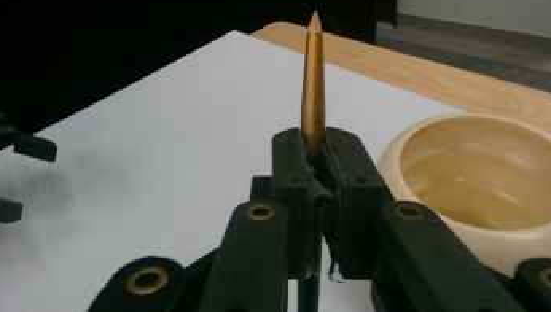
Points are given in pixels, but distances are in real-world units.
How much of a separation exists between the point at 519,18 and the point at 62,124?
5.510 ft

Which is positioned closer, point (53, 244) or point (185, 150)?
point (53, 244)

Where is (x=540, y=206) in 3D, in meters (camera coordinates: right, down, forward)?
(0.151, 0.029, 0.195)

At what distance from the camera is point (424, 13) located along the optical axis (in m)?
1.692

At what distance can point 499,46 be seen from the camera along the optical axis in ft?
4.888

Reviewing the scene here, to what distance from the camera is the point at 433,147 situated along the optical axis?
8.42 inches

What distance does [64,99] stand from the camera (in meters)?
0.885

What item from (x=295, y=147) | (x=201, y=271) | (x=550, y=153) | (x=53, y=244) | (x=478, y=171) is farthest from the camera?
(x=53, y=244)

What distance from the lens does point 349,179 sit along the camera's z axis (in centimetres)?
8.2

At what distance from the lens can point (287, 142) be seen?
10.4 cm

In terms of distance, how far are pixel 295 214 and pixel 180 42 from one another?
107.6 cm

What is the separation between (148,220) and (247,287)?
0.980 ft

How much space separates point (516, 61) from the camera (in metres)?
1.395

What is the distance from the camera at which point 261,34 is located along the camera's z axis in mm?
622

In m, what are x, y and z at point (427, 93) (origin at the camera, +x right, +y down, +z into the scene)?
(0.183, -0.076, 0.409)

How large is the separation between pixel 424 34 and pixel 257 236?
74.74 inches

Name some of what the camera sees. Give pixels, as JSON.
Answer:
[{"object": "gold-tipped stick", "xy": [311, 85]}]

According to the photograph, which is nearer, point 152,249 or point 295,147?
point 295,147
